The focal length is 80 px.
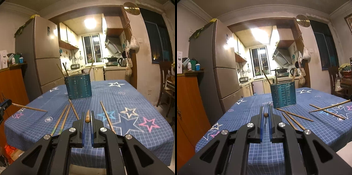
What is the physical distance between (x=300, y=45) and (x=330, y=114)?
1.558 meters

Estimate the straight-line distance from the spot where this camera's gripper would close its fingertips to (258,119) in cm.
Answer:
4.0

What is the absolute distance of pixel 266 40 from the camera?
9.847 feet

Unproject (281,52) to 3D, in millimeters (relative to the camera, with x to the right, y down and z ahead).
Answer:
(498, -1014, 2220)

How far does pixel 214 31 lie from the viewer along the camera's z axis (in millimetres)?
705

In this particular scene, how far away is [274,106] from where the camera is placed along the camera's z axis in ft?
1.585

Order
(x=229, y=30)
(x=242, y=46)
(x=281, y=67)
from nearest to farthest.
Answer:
(x=229, y=30) < (x=242, y=46) < (x=281, y=67)

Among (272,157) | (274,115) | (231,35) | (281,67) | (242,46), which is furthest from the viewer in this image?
(281,67)

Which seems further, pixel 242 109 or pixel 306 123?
pixel 242 109

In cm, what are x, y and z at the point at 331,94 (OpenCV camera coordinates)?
(49.3, 5.3, 46.3)

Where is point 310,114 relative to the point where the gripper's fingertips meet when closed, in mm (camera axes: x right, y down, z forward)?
(203, 85, 188)

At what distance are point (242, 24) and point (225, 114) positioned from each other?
1.714 m

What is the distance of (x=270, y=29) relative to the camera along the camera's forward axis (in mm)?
2088

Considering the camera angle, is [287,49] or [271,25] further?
[287,49]

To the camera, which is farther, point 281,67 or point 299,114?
point 281,67

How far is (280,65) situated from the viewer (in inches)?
133.22

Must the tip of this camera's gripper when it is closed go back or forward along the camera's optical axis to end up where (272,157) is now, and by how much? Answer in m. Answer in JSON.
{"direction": "forward", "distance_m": 0.022}

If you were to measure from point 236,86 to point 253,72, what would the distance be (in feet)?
8.476

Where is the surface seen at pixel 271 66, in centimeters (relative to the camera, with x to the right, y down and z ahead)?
(31.0, -97.0, 364.2)

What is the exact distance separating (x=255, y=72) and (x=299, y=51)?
252.4 cm

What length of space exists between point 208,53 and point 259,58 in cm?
307.1

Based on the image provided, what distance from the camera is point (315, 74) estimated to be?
142.6 centimetres

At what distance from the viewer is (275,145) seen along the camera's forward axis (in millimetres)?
196

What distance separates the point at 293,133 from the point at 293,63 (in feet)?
7.541

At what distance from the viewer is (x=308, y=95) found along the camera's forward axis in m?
0.590

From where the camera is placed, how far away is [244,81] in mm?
3049

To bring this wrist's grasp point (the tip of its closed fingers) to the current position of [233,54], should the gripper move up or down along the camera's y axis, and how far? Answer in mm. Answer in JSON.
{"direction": "up", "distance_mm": 584}
